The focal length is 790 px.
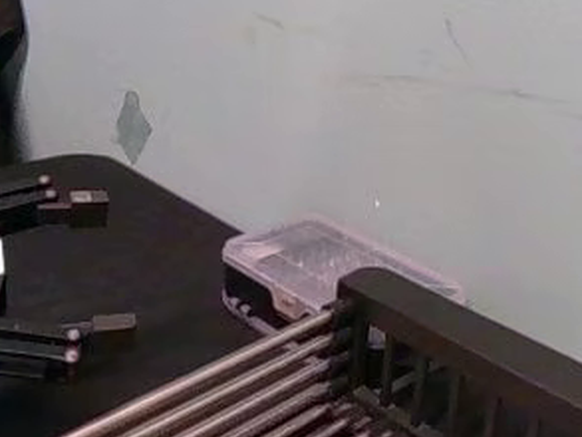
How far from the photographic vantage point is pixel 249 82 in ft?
2.103

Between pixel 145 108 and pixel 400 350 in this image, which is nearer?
pixel 400 350

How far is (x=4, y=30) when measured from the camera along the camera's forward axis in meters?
0.945

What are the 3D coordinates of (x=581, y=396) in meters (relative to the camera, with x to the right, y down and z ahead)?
(0.128, 0.078, 0.335)

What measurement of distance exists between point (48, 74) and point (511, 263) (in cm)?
65.2

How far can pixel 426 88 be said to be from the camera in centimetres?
49.8

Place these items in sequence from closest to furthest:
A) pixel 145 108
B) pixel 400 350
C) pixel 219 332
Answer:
pixel 400 350, pixel 219 332, pixel 145 108

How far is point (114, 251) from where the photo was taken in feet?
2.160

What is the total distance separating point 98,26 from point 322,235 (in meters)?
0.387

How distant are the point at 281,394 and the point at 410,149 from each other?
19.5cm

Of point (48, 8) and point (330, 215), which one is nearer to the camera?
point (330, 215)

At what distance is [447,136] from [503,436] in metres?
0.194

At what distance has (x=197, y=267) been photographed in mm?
631

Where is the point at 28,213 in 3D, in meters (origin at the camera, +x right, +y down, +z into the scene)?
(-0.125, -0.002, 0.381)

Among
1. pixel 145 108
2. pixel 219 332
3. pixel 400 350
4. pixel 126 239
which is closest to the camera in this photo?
pixel 400 350

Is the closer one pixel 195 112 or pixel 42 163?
pixel 195 112

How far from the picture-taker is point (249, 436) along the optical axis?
0.406m

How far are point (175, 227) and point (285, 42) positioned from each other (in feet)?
0.654

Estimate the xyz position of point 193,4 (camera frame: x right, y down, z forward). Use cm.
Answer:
(-8.1, -17.9, 67.5)

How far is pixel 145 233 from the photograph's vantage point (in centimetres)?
68.7

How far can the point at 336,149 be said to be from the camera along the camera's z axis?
577 millimetres

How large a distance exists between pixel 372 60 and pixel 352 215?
11.6cm

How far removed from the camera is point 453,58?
0.475m
